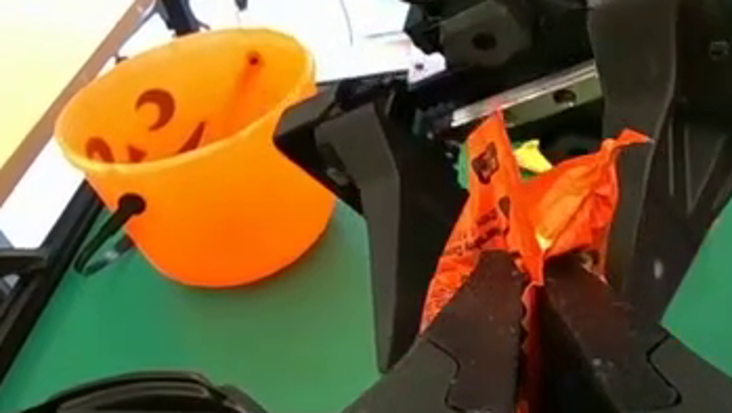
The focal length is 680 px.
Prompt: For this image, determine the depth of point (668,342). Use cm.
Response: 7.0 cm.

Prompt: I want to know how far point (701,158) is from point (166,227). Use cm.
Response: My estimate is 35.7 cm.

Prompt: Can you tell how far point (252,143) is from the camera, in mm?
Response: About 410 mm from the camera.

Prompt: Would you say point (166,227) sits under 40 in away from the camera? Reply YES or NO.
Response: YES.

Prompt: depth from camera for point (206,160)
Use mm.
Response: The camera is 401 mm from point (206,160).

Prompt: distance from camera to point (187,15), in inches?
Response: Somewhere near 83.7 in.

